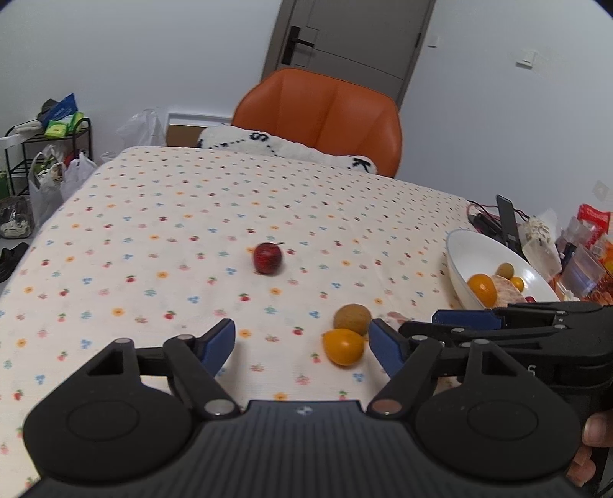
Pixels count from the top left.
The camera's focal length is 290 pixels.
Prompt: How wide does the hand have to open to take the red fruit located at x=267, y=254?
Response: About 23 mm.

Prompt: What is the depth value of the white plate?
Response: About 321 mm.

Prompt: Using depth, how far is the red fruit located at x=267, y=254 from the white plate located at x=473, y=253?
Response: About 266 mm.

